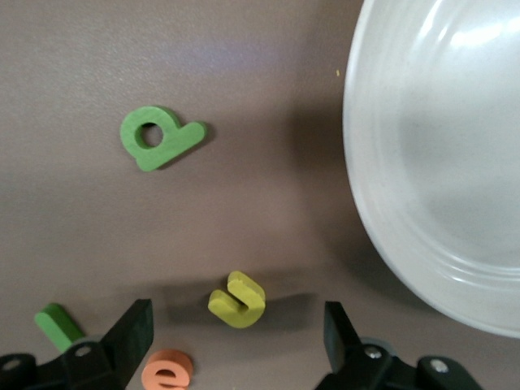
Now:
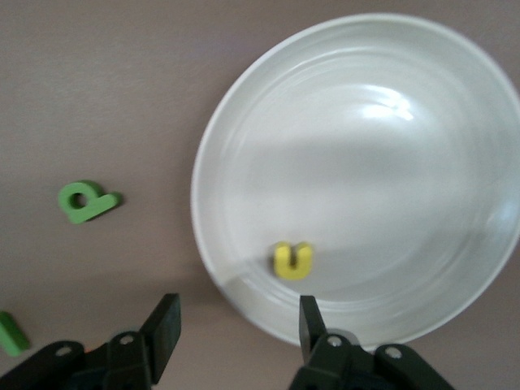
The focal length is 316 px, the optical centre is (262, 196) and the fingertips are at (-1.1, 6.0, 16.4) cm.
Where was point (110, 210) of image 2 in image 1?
[195, 150]
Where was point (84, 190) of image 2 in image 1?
[157, 118]
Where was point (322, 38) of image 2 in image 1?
out of view
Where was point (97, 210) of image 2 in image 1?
[177, 147]
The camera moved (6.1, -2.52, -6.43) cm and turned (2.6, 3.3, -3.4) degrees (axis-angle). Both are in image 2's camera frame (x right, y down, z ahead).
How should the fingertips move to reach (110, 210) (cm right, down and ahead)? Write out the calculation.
In image 1: (195, 150)
Lens distortion: small
Corrected for the turn = (195, 150) rotated by (-2.6, -3.3, 3.4) degrees = (179, 160)
Shift in x = 179 - 110 = 69 px
Pixels from centre = 179 - 262 = -83 px
Depth = (focal length · move right - pixels from centre · move ahead) / shift = (316 · 6.1 - (-83) · (-6.43)) / 69 = (1927.6 - 533.69) / 69 = 1393.91 / 69 = 20.2 cm
Right of the camera = (x - centre x) · depth / focal length = (110 - 262) · 20.2 / 316 = -9.7 cm
Down from the camera = (y - centre y) · depth / focal length = (210 - 196) · 20.2 / 316 = 0.9 cm
Offset = (right, down, depth) - fingertips = (-9.7, 0.9, 20.2) - (-1.1, 6.0, 16.4) = (-8.6, -5.1, 3.8) cm
Between the fingers? no
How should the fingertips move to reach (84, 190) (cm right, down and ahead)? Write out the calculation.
In image 1: (157, 118)
Lens distortion: small
Corrected for the turn = (157, 118) rotated by (-2.6, -3.3, 3.4) degrees = (142, 125)
Shift in y = 125 - 190 = -65 px
Pixels from centre = 125 - 196 = -71 px
Depth = (focal length · move down - pixels from centre · move ahead) / shift = (316 · (-2.52) - (-71) · (-6.43)) / (-65) = (-796.32 - 456.53) / (-65) = -1252.85 / (-65) = 19.3 cm
Right of the camera = (x - centre x) · depth / focal length = (84 - 262) · 19.3 / 316 = -10.9 cm
Down from the camera = (y - centre y) · depth / focal length = (190 - 196) · 19.3 / 316 = -0.4 cm
Offset = (right, down, depth) - fingertips = (-10.9, -0.4, 19.3) - (-1.1, 6.0, 16.4) = (-9.8, -6.4, 2.9) cm
Between the fingers? no
